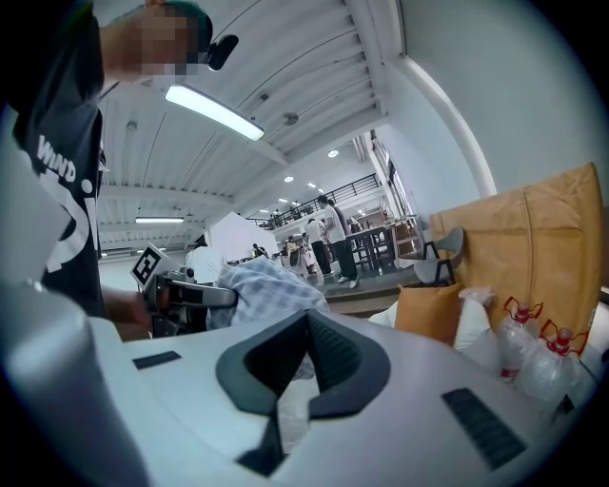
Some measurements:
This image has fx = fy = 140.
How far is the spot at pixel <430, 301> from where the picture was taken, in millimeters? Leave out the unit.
567

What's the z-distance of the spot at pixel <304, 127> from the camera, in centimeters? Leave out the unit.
199.2

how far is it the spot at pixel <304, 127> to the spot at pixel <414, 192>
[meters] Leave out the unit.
2.219

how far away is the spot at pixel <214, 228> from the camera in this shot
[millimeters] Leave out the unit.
4137

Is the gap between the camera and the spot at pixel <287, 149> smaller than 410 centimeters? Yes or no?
Yes.

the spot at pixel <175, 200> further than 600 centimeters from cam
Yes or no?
No.

